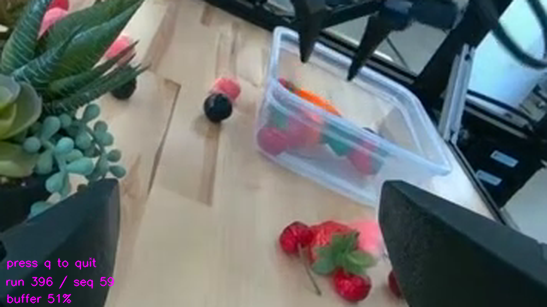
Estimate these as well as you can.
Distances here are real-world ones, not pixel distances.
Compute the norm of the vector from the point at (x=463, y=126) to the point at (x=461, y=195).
8 inches
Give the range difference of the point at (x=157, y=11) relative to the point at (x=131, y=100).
6 inches
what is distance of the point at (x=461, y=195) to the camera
22 inches
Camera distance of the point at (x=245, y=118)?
18 inches
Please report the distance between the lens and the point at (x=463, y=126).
29 inches
